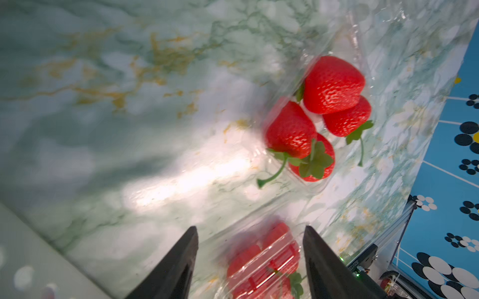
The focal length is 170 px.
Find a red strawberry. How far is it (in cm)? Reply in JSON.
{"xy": [335, 82], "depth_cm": 12.0}
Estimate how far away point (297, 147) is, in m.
0.119
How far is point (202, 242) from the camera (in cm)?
14.6
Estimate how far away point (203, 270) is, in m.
0.158
